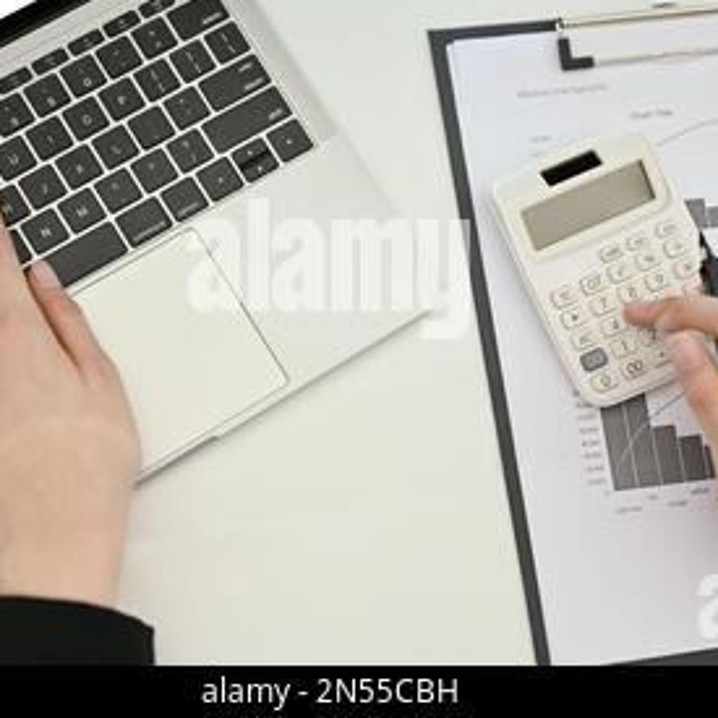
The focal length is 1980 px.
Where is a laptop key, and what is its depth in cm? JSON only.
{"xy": [246, 121], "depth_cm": 89.1}
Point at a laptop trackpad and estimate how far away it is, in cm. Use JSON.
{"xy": [181, 345], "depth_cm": 86.7}
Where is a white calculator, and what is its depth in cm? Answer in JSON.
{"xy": [601, 259], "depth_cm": 87.9}
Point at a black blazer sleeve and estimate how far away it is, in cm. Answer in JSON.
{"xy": [45, 635], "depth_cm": 81.0}
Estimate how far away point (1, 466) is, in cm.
83.9
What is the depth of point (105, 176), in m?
0.88
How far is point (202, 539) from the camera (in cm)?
85.5
